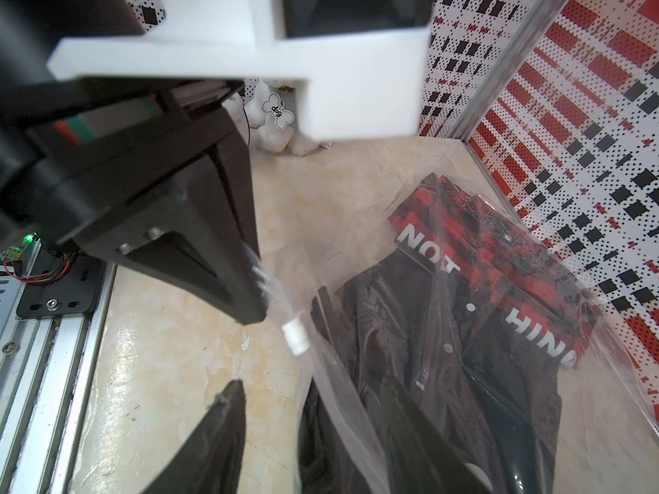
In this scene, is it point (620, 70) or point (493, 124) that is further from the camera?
point (493, 124)

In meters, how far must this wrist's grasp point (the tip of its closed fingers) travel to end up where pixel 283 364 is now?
0.264

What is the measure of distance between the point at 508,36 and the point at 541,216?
348mm

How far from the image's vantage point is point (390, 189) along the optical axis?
579mm

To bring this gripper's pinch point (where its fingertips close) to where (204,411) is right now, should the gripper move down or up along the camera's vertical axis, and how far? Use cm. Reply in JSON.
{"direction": "down", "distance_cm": 11.7}

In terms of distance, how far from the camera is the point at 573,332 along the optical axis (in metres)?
0.484

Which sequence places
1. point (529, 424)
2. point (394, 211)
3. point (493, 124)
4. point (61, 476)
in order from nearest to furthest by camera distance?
1. point (61, 476)
2. point (529, 424)
3. point (394, 211)
4. point (493, 124)

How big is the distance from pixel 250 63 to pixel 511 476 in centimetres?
44.0

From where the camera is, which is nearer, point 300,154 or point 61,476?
point 61,476

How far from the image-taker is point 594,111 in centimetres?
52.0

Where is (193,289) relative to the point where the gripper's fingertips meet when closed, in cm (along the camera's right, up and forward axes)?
(-5.7, 3.1, 2.9)

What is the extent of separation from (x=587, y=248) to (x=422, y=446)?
2.150 feet

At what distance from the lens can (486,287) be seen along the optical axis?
465mm

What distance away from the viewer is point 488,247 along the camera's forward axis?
0.527m

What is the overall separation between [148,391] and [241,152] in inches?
11.63

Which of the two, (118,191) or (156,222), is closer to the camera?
(118,191)

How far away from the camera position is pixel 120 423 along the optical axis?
0.266 meters

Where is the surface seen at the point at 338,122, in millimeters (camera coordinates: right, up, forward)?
(2, 28, 67)

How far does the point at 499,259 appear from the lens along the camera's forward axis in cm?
51.6

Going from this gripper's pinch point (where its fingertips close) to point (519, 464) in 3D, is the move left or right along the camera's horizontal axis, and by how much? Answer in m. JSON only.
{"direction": "right", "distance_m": 0.220}

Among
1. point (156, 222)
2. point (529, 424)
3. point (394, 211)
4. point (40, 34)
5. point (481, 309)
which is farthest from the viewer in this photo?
point (394, 211)

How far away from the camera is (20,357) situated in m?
0.268

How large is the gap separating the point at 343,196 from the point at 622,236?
46.7 cm

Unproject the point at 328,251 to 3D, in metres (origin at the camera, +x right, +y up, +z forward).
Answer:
(-0.003, -0.007, 0.447)

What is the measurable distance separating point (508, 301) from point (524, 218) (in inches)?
10.91

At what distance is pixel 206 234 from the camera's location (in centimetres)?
9.8

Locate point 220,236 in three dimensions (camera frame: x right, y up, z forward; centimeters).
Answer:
(-4.2, 0.4, 10.2)
